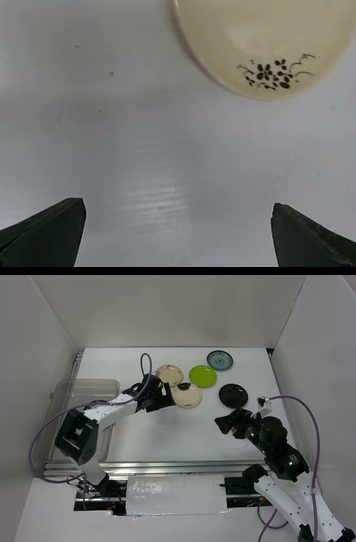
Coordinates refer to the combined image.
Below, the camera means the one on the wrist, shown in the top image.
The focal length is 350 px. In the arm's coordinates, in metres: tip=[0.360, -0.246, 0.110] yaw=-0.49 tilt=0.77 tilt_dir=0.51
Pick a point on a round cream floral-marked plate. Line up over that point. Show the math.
Round cream floral-marked plate: at (270, 17)
Spot straight below the gripper: (118, 165)
Offset right in the picture ≈ 0.109 m
Offset up in the picture ≈ 0.095 m
Picture right, in the arm's axes = (cos(yaw), sin(yaw)) = (cos(-0.49), sin(-0.49)) = (0.882, -0.471)
Picture up, in the arm's axes = (-sin(yaw), cos(yaw)) = (0.471, 0.882)
Move = offset right × picture right + offset up × picture up = 0.109 × (0.882, -0.471) + 0.095 × (0.471, 0.882) = (0.141, 0.032) m
Goal = tip + move = (0.360, -0.246) + (0.141, 0.032) = (0.501, -0.214) m
Length of the move = √(0.141² + 0.032²) = 0.145 m
Lined up before moving (within 0.02 m)? 0.145 ≥ 0.02, so no
